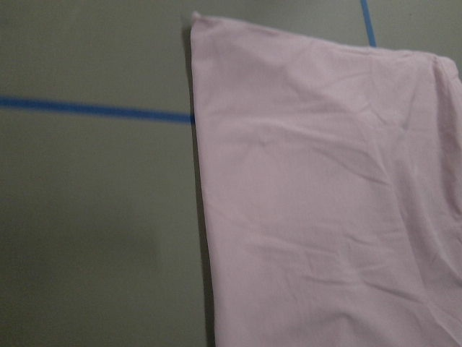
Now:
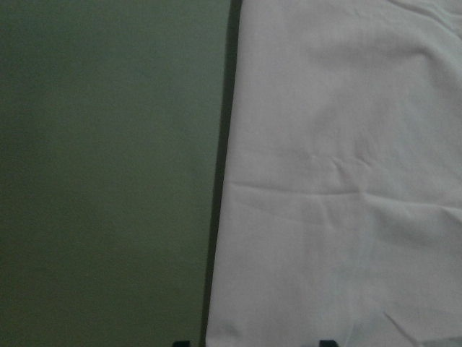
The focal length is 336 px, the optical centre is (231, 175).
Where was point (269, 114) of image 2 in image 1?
out of view
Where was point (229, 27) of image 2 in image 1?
[211, 336]
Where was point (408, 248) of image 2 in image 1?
out of view
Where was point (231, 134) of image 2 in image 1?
out of view
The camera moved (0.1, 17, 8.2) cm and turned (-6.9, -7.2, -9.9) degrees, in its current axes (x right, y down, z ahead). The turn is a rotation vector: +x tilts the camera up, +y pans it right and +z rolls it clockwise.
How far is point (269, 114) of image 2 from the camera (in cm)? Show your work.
In image 1: out of view, so can't triangulate
Estimated depth ~ 18.2 cm
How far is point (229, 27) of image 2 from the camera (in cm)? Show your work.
In image 1: (211, 336)
Lens distortion: small
Without the rotation = (211, 336) rotated by (6.9, 7.2, 9.9) degrees = (230, 286)
Parallax in y = 286 - 27 = 259 px
Pixels from centre = 286 - 175 = 111 px
Depth = (focal length * move down - pixels from centre * move ahead) / parallax = (336 * 17 - 111 * 8.2) / 259 = (5712 - 910.2) / 259 = 4801.8 / 259 = 18.5 cm
